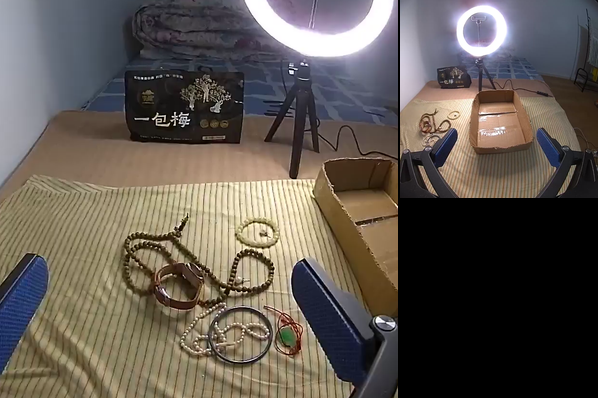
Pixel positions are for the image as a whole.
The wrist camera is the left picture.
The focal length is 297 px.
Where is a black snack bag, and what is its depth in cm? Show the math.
Location: (183, 107)
Endpoints: (124, 103), (243, 108)
Span in the image = √((243 - 124)² + (108 - 103)²) = 119 px
Physical span ≈ 23.5 cm
Distance from the camera = focal length · physical span / span in the image = 297 · 23.5 / 119 = 58.7 cm
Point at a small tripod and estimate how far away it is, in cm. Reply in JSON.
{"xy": [298, 126], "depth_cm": 48.3}
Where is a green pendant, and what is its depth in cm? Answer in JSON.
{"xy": [287, 335], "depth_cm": 26.7}
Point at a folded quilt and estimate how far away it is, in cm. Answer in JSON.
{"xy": [189, 24], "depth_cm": 110.9}
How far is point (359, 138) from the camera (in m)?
0.596
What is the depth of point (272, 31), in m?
0.423
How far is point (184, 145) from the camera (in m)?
0.594
